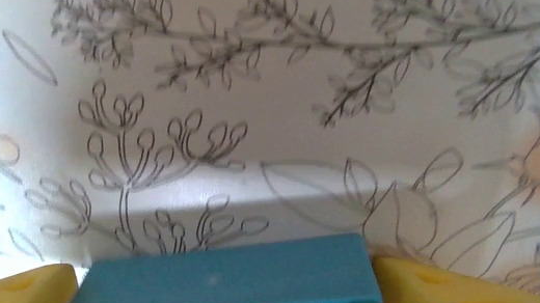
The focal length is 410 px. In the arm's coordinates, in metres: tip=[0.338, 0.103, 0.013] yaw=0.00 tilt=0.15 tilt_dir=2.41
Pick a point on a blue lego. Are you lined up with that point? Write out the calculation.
Blue lego: at (216, 277)
Spot straight below the gripper: (224, 280)
Error right in the image ≈ -0.001 m
Error up in the image ≈ 0.006 m
Image right, in the arm's axes = (cos(yaw), sin(yaw)) = (cos(0.00), sin(0.00)) = (1.000, 0.000)
Image up, in the arm's axes = (-sin(yaw), cos(yaw)) = (0.000, 1.000)
Move = error right × image right + error up × image up = -0.001 × (1.000, 0.000) + 0.006 × (0.000, 1.000) = (-0.001, 0.006) m
New position = tip + move = (0.338, 0.103) + (-0.001, 0.006) = (0.337, 0.109) m
Length of the move = √((-0.001)² + 0.006²) = 0.006 m
Lined up (within 0.02 m)? 0.006 < 0.02, so yes
